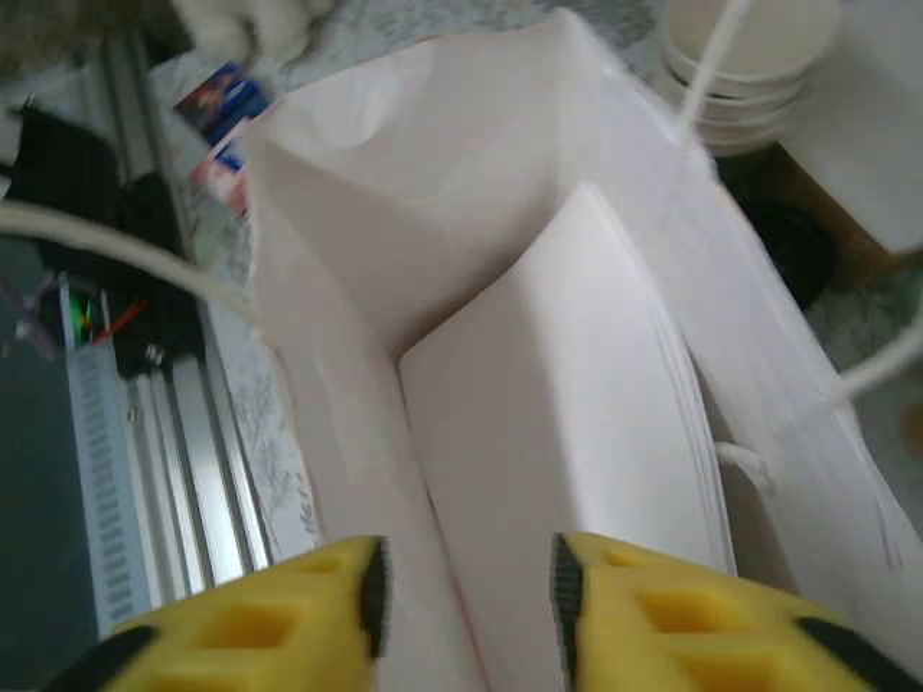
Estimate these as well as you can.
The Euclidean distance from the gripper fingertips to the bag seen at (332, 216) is 14.4 cm.
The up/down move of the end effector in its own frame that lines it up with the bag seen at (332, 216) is 2.8 cm up.
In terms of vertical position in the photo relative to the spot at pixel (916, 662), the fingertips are further up.
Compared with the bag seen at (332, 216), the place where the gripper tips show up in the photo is lower.
